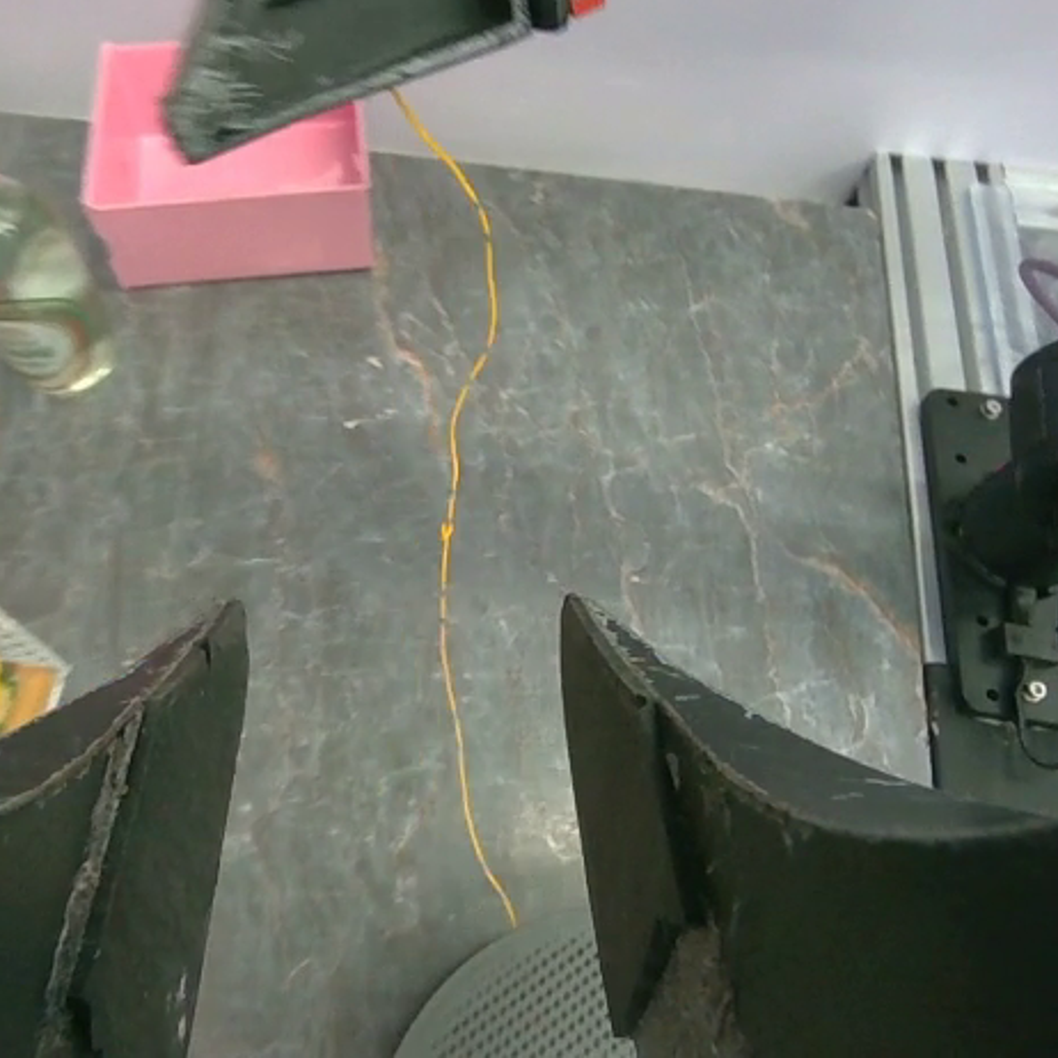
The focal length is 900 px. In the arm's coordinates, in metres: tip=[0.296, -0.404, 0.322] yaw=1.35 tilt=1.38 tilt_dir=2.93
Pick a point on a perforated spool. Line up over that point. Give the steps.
Perforated spool: pixel (525, 999)
Going straight down, the gripper lands at: (440, 875)
Offset right in the image ≈ 0.033 m
Offset up in the image ≈ -0.052 m
Image right, in the arm's axes = (cos(yaw), sin(yaw)) = (cos(1.35), sin(1.35)) = (0.219, 0.976)
Image up, in the arm's axes = (-sin(yaw), cos(yaw)) = (-0.976, 0.219)
Move = offset right · image right + offset up · image up = 0.033 · (0.219, 0.976) + (-0.052) · (-0.976, 0.219) = (0.058, 0.021) m
New position = tip + move = (0.296, -0.404) + (0.058, 0.021) = (0.354, -0.383) m
Length of the move = √(0.058² + 0.021²) = 0.062 m
Lined up to begin with (within 0.02 m)? 0.062 ≥ 0.02, so no
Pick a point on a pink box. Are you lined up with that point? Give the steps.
Pink box: pixel (280, 204)
Going straight down, the gripper lands at: (440, 875)
Offset right in the image ≈ -0.087 m
Offset up in the image ≈ 0.364 m
Image right, in the arm's axes = (cos(yaw), sin(yaw)) = (cos(1.35), sin(1.35)) = (0.219, 0.976)
Image up, in the arm's axes = (-sin(yaw), cos(yaw)) = (-0.976, 0.219)
Move = offset right · image right + offset up · image up = -0.087 · (0.219, 0.976) + 0.364 · (-0.976, 0.219) = (-0.374, -0.005) m
New position = tip + move = (0.296, -0.404) + (-0.374, -0.005) = (-0.078, -0.409) m
Length of the move = √((-0.374)² + (-0.005)²) = 0.374 m
Lined up (within 0.02 m)? 0.374 ≥ 0.02, so no
